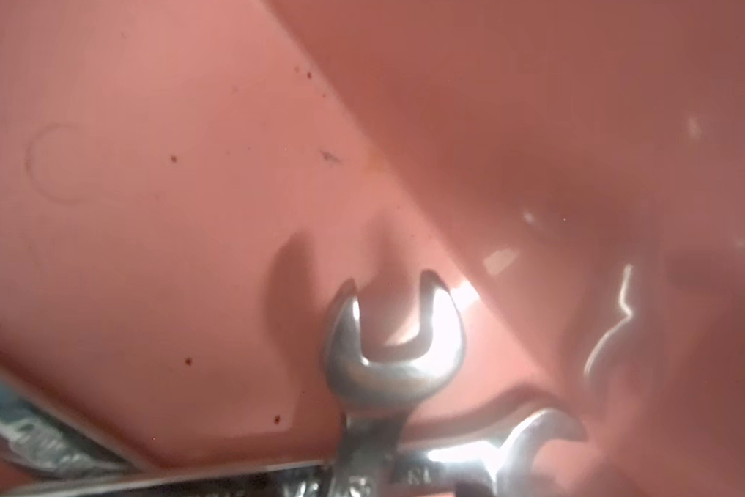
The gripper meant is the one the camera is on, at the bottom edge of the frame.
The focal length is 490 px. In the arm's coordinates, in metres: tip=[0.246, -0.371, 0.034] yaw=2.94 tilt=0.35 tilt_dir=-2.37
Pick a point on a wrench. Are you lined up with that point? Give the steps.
Wrench: at (395, 380)
Spot straight below the gripper: (366, 457)
Gap right in the picture: about 0.006 m
Gap up in the picture: about 0.017 m
Picture right, in the arm's axes = (cos(yaw), sin(yaw)) = (cos(2.94), sin(2.94)) = (-0.980, 0.200)
Picture up, in the arm's axes = (-sin(yaw), cos(yaw)) = (-0.200, -0.980)
Move = gap right * picture right + gap up * picture up = 0.006 * (-0.980, 0.200) + 0.017 * (-0.200, -0.980) = (-0.009, -0.015) m
New position = tip + move = (0.246, -0.371) + (-0.009, -0.015) = (0.237, -0.386) m
Length of the move = sqrt((-0.009)^2 + (-0.015)^2) = 0.017 m
Lined up (within 0.02 m)? 0.017 < 0.02, so yes
